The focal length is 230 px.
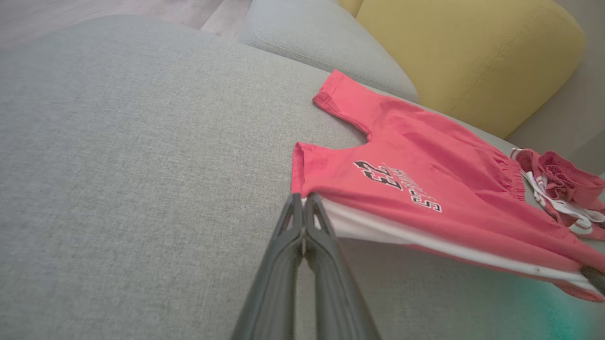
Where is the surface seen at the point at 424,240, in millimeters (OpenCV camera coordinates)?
(71, 35, 133)

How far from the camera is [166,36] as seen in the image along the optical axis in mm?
318

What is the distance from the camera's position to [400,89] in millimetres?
671

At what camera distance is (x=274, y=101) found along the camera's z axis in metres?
0.276

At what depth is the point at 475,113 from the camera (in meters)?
0.672

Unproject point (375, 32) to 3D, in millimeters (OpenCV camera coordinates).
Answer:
(366, -731, 1126)

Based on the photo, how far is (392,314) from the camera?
6.70 inches

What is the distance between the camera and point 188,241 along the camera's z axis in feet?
0.491

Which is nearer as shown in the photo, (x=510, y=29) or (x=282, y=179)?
(x=282, y=179)

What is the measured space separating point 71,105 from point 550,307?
0.503 m

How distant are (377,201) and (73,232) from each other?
0.179 metres

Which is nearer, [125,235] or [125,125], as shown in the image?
[125,235]

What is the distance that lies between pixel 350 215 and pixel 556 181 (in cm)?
44.1

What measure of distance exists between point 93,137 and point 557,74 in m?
0.990

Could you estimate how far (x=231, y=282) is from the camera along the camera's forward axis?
0.146 meters

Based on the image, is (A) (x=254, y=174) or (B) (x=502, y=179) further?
(B) (x=502, y=179)

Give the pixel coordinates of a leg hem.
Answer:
(305, 195)

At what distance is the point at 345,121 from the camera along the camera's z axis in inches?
11.74
